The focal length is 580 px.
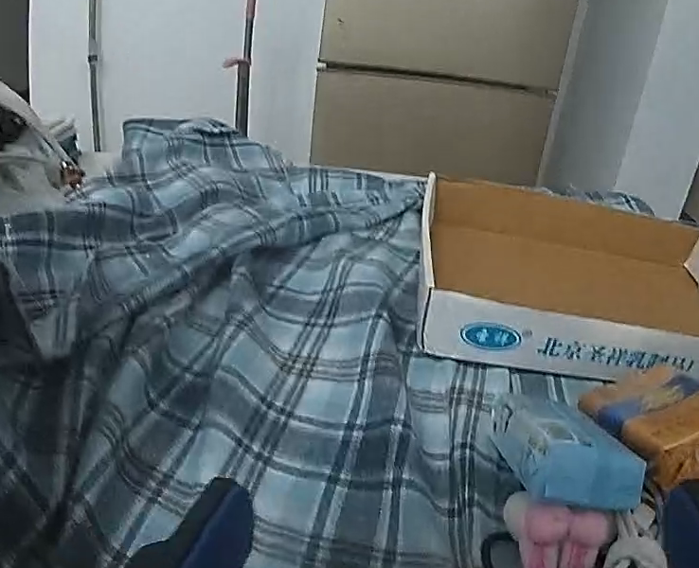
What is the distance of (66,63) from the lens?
1.56 meters

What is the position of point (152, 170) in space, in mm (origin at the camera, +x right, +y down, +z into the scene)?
(-155, -88, 431)

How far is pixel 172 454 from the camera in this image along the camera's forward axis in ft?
0.77

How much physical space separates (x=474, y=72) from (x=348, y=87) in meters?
0.27

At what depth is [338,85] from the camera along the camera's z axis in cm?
116.9

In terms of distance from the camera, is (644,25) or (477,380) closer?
(477,380)

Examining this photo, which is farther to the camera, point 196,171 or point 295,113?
point 295,113

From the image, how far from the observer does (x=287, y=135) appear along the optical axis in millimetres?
1736

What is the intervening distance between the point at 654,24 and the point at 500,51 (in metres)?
0.45

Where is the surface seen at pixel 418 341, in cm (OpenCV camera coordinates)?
(3.6, 3.1, 30.8)

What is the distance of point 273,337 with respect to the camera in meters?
0.32

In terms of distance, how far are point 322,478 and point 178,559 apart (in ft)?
0.52

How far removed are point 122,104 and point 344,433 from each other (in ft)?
5.52

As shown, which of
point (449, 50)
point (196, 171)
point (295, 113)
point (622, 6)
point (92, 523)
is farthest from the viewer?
point (295, 113)

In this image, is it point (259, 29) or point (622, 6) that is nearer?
point (622, 6)

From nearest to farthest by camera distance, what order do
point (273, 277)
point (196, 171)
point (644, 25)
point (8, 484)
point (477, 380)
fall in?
point (8, 484) → point (477, 380) → point (273, 277) → point (196, 171) → point (644, 25)

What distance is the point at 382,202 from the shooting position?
47.3cm

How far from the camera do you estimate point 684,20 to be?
1145mm

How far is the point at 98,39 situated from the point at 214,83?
0.41 metres

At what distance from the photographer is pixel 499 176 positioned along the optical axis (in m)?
1.28

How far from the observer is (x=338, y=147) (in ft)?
4.08

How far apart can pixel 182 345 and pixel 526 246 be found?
0.27 m

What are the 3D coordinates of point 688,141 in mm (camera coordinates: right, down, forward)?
(871, -395, 1312)
